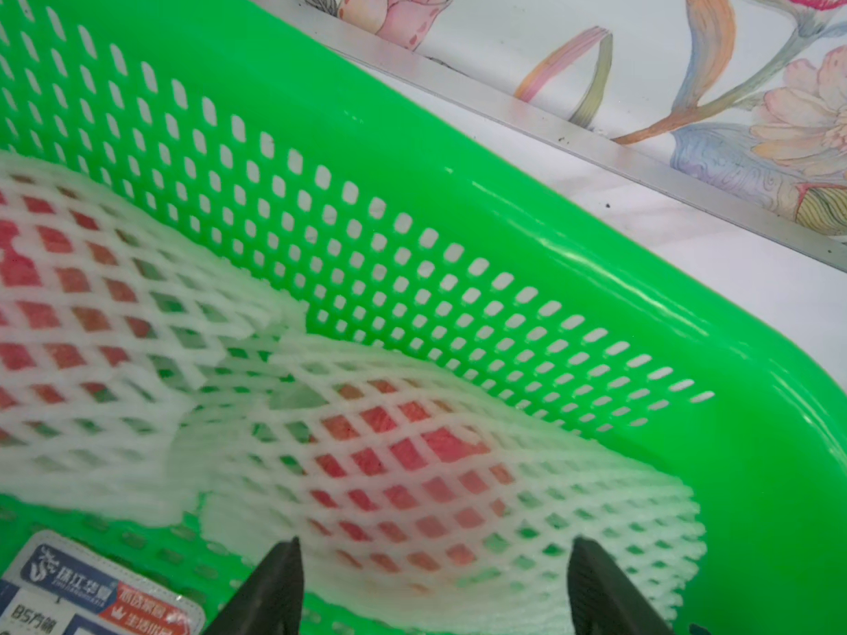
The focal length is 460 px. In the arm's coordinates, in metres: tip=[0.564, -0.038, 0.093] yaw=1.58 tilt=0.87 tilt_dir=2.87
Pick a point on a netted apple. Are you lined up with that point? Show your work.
Netted apple: pixel (398, 463)
Where the gripper would land if it went straight down: (414, 556)
Gap right in the image ≈ -0.006 m
Gap up in the image ≈ 0.020 m
Image right, in the arm's axes = (cos(yaw), sin(yaw)) = (cos(1.58), sin(1.58)) = (-0.009, 1.000)
Image up, in the arm's axes = (-sin(yaw), cos(yaw)) = (-1.000, -0.009)
Move = gap right · image right + gap up · image up = -0.006 · (-0.009, 1.000) + 0.020 · (-1.000, -0.009) = (-0.020, -0.006) m
New position = tip + move = (0.564, -0.038) + (-0.020, -0.006) = (0.544, -0.044) m
Distance to move = √((-0.020)² + (-0.006)²) = 0.021 m
Lined up (within 0.02 m)? 0.021 ≥ 0.02, so no
